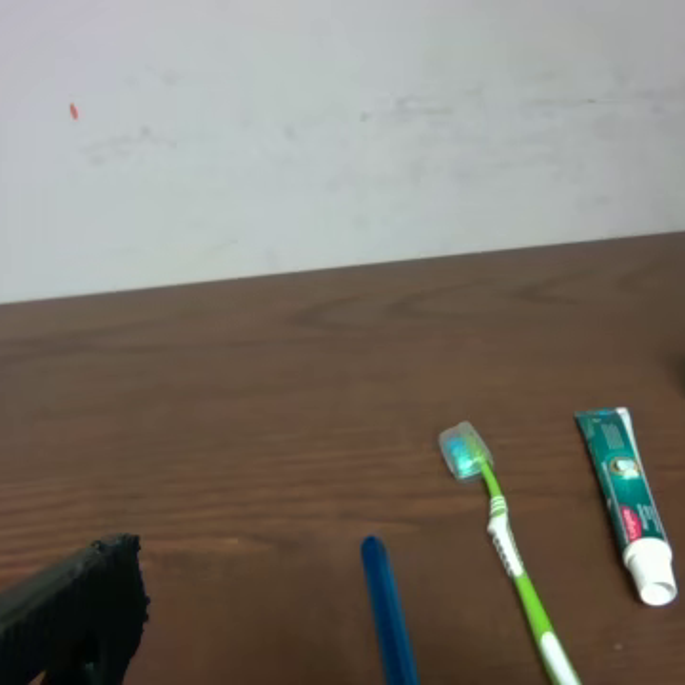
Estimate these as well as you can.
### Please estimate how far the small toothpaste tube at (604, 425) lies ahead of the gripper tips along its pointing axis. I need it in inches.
The approach depth from the fingertips to the small toothpaste tube at (604, 425) is about 9 inches.

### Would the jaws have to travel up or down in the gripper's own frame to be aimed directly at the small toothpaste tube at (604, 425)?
In the end effector's frame, the vertical direction toward the small toothpaste tube at (604, 425) is down.

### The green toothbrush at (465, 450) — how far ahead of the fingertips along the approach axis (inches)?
Depth-wise, along the approach, the green toothbrush at (465, 450) lies in front of the fingers by 9 inches.

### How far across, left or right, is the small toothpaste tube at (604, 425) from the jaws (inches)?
Compared with the fingertips, the small toothpaste tube at (604, 425) sits off to the side by 4 inches to the right.

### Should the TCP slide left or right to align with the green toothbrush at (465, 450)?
The green toothbrush at (465, 450) is positioned to the gripper's right.

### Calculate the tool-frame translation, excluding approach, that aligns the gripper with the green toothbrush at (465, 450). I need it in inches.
In the tool frame, pointing the fingers straight at the green toothbrush at (465, 450) calls for a shift of 1 inch to the right and 6 inches down.

